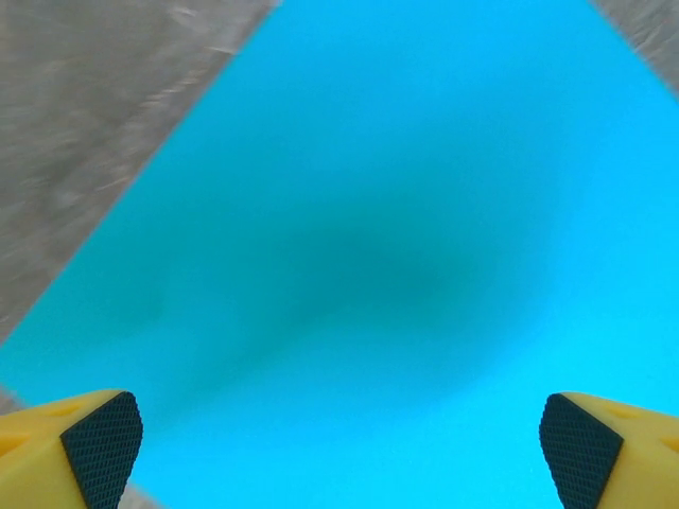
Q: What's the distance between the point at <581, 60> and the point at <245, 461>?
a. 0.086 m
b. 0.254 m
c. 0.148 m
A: c
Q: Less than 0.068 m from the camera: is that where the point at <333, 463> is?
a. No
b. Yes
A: a
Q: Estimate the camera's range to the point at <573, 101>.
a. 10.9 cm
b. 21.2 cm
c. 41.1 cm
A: a
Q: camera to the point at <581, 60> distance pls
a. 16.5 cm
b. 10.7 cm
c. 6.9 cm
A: b
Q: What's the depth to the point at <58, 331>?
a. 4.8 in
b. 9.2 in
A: a
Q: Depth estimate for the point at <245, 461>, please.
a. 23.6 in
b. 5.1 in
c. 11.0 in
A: b
